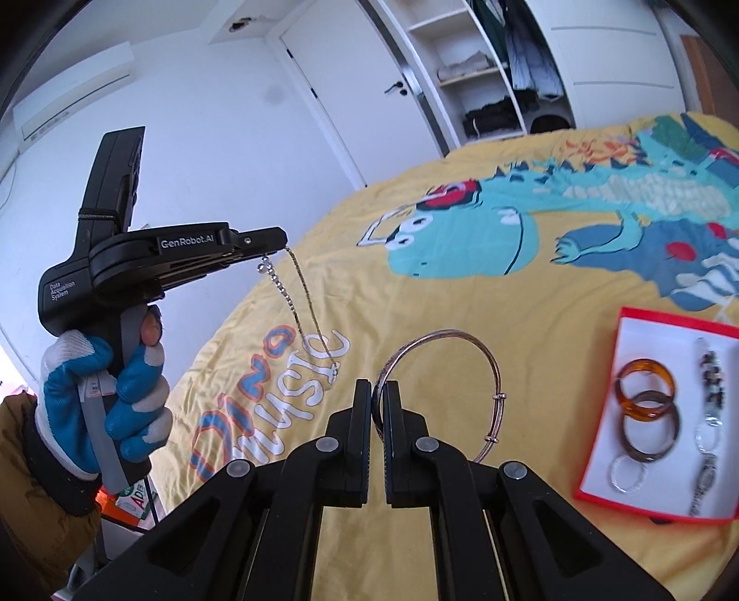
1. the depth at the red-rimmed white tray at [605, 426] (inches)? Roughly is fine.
Around 7 inches.
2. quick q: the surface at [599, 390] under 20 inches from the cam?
Yep.
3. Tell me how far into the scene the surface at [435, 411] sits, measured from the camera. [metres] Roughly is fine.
0.31 metres or so.
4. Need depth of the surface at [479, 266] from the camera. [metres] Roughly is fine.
It's about 0.45 metres away.
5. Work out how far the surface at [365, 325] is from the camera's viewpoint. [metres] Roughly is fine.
0.48 metres from the camera.
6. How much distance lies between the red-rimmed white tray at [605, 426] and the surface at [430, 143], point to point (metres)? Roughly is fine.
It's about 1.97 metres.
